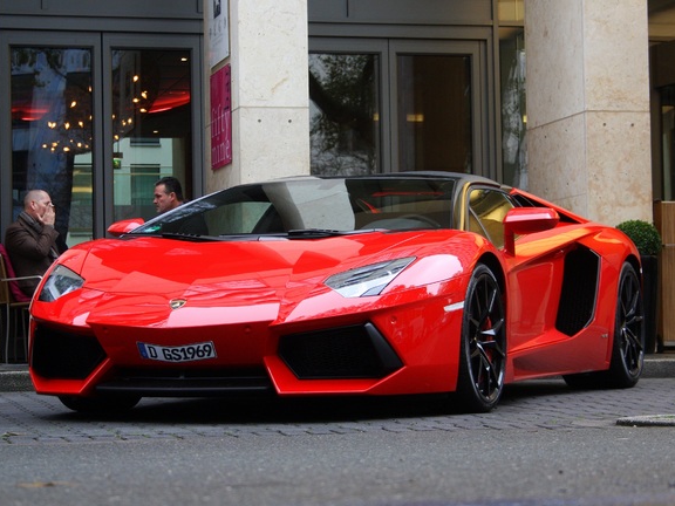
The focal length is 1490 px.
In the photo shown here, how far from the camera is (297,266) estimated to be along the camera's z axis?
6.97 metres

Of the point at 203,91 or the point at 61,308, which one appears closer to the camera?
the point at 61,308

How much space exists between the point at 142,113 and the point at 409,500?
1144 cm

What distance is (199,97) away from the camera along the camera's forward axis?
15125mm

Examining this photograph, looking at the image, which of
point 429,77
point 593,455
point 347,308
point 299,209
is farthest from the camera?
point 429,77

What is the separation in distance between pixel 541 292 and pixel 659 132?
1014 cm

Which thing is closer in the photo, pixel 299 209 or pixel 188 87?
pixel 299 209

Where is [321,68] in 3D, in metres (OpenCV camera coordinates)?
(-0.17, -1.93, 15.63)

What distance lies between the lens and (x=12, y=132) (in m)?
14.6

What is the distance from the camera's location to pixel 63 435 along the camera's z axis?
6.44m

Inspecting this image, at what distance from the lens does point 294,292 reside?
22.0ft

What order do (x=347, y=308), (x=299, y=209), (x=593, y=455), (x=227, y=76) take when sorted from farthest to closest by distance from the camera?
(x=227, y=76) > (x=299, y=209) > (x=347, y=308) > (x=593, y=455)

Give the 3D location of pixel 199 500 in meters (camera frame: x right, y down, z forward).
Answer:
(-0.37, 0.67, 4.03)

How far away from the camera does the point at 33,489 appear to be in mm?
4355

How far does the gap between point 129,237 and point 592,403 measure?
2.73m

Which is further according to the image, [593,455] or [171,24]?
[171,24]

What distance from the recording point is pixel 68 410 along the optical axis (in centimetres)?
795

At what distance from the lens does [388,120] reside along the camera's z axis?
15722 millimetres

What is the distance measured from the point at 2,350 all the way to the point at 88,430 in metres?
6.56

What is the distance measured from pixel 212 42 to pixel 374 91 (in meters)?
2.27

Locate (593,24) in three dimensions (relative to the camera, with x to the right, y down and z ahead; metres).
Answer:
(2.33, -2.09, 13.62)

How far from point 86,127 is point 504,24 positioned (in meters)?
4.70

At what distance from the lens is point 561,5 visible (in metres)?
14.1
